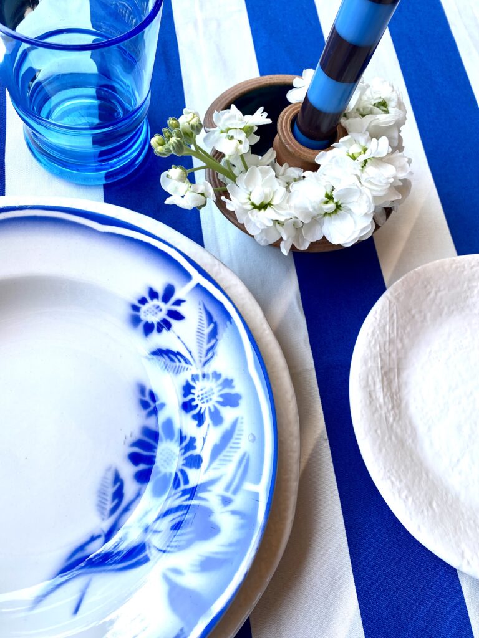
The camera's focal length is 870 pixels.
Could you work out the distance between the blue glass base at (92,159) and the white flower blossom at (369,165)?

about 15.3 centimetres

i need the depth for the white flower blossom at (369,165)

about 40.6 centimetres

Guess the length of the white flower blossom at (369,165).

about 3.7 centimetres

